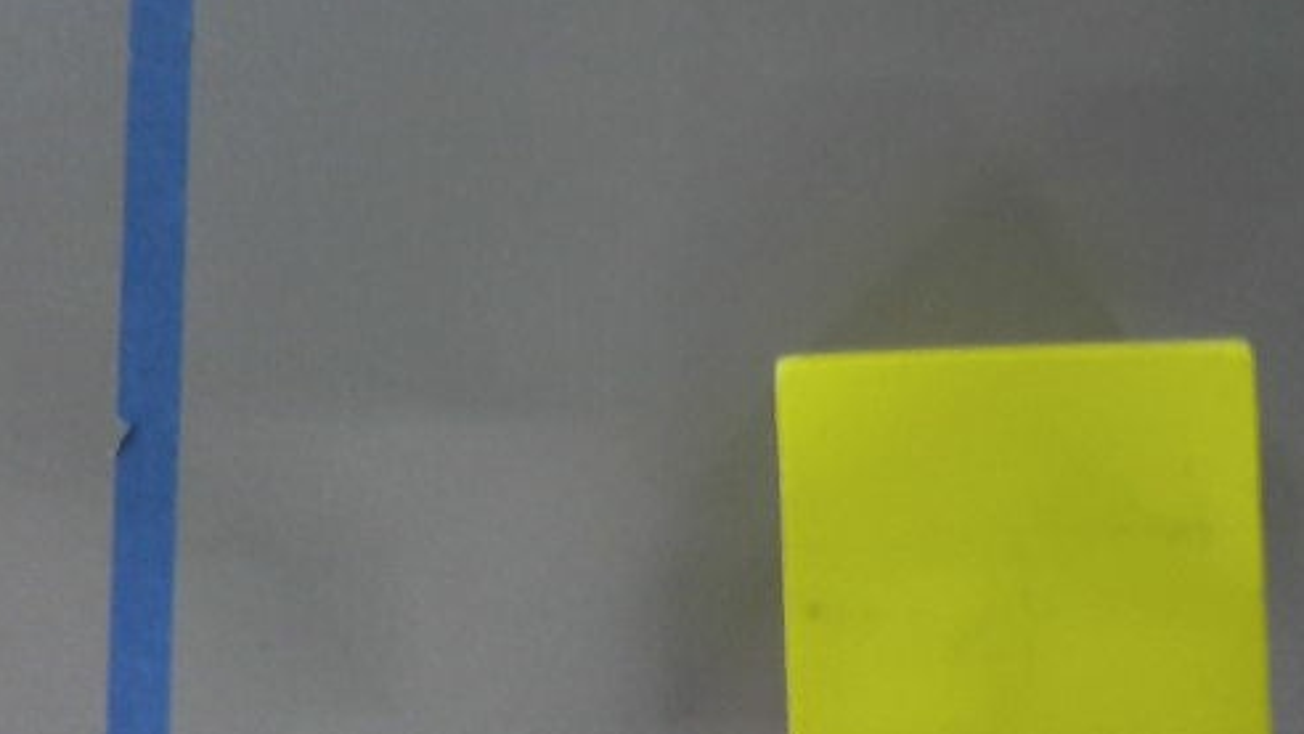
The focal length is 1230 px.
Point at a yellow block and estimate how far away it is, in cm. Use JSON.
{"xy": [1027, 608], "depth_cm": 13.3}
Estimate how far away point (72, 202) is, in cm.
19.3
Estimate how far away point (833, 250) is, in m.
0.185
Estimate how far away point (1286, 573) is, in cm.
18.0
